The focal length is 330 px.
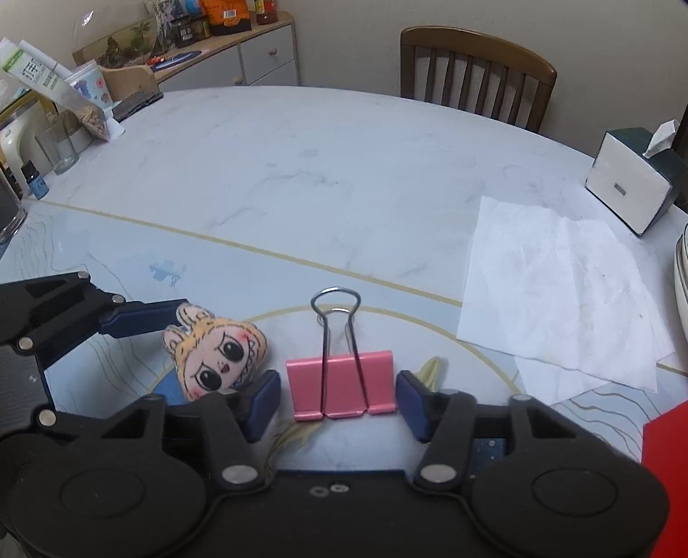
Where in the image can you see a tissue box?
(628, 189)

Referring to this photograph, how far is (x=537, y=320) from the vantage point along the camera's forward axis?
0.19 m

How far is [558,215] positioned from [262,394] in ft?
0.90

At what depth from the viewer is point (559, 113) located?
2.619 feet

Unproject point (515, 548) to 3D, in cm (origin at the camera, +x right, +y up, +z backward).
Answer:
(2.6, -3.9, -3.3)

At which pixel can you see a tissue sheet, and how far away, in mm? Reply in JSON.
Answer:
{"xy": [556, 289], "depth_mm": 204}

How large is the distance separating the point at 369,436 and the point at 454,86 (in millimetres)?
1044

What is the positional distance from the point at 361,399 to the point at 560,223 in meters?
0.22

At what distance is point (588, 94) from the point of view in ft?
2.30

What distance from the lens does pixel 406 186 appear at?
0.918 feet

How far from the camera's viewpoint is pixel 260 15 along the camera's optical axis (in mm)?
793

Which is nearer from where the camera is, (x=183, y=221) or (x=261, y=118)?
(x=183, y=221)

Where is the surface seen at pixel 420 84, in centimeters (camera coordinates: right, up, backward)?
(23.8, 61.6, -91.3)

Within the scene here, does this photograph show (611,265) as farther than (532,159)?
No

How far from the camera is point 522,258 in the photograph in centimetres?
22.3

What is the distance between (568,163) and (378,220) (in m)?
0.27

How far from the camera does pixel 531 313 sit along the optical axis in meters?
0.20

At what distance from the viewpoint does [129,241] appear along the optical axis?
0.834 feet

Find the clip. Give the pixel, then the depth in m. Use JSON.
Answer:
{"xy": [341, 383], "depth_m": 0.157}
